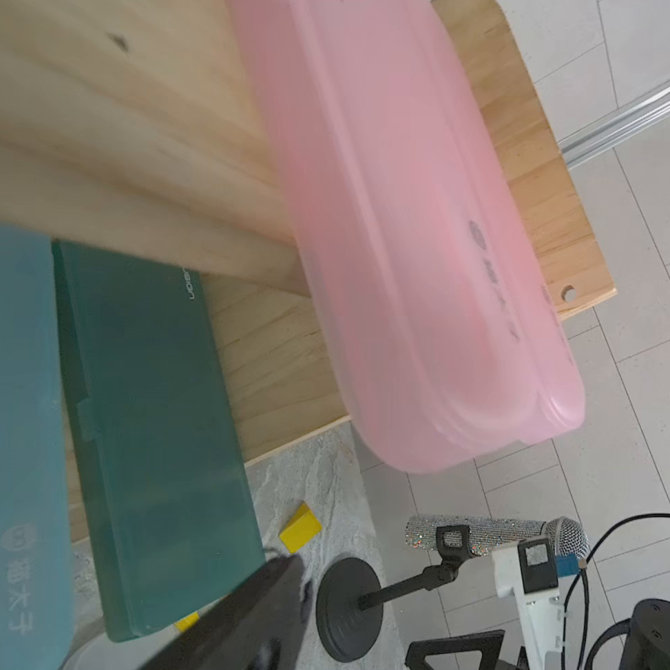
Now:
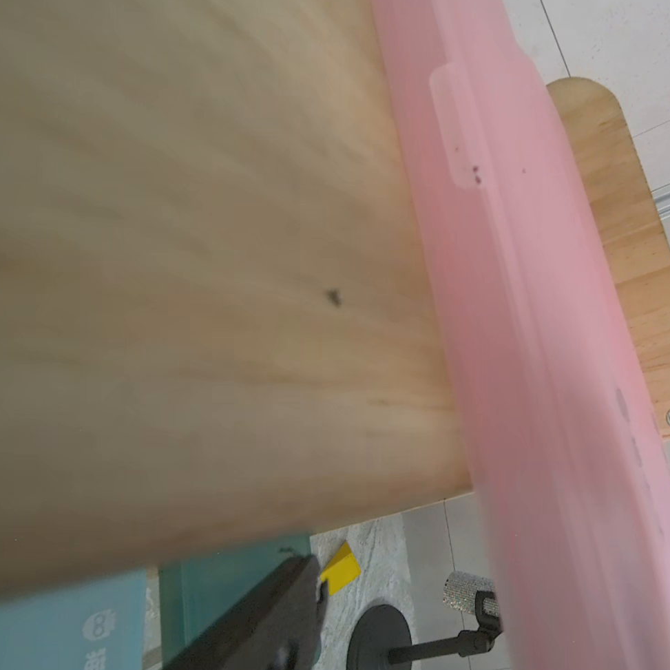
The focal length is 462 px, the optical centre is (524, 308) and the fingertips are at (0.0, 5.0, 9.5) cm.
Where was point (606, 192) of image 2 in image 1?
[495, 96]
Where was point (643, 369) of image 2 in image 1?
[535, 248]
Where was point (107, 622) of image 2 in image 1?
[27, 535]
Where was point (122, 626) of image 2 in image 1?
[44, 537]
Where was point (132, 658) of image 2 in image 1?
[61, 567]
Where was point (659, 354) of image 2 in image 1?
[551, 239]
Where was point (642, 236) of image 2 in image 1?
[530, 133]
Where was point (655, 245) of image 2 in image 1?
[543, 141]
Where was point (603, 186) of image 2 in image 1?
[492, 90]
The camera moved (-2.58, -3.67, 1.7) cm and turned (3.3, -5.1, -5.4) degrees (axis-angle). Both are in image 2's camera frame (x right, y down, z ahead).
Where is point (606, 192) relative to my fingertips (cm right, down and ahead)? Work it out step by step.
Same point in image 1: (495, 96)
Lens distortion: small, but non-square pixels can throw off triangulation
Depth: about 23.8 cm
Right of the camera: about 4.2 cm
Down from the camera: about -5.6 cm
Offset = (right, down, depth) - fingertips = (4.2, -5.6, 23.8) - (0.0, 5.0, 9.5) = (4.2, -10.6, 14.3) cm
If I closed now, would that point be between the fingertips? no
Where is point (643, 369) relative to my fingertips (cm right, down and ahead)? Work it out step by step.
Same point in image 1: (535, 248)
Lens distortion: small, but non-square pixels can throw off triangulation
Depth: about 21.2 cm
Right of the camera: about 5.5 cm
Down from the camera: about 2.6 cm
Offset = (right, down, depth) - fingertips = (5.5, 2.6, 21.2) - (0.0, 5.0, 9.5) = (5.5, -2.4, 11.7) cm
If I closed now, would that point be between the fingertips? no
